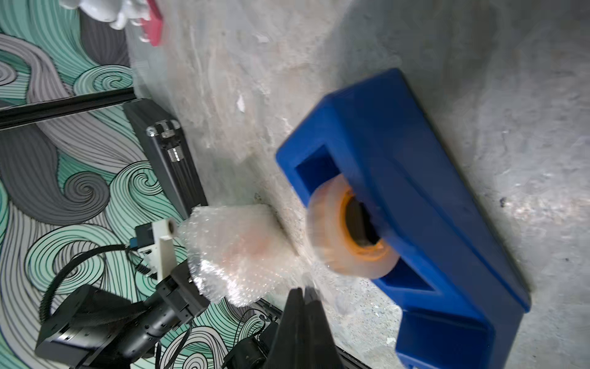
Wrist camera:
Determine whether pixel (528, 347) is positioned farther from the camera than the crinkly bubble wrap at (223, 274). no
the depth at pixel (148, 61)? 420 mm
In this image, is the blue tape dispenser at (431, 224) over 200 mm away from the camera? no
